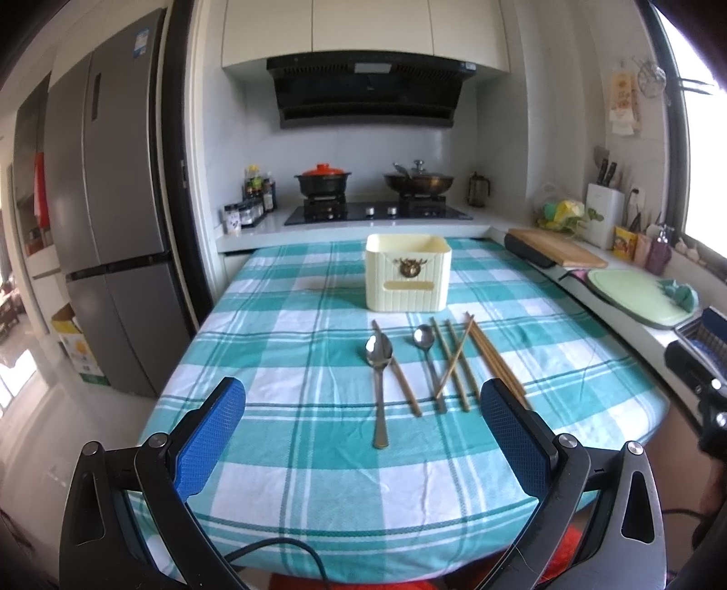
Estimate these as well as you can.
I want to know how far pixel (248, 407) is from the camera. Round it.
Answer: Pixel (248, 407) sits about 34cm away.
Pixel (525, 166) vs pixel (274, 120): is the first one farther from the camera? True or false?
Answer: false
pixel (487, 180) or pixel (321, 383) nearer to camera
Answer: pixel (321, 383)
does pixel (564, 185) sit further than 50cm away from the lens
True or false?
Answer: true
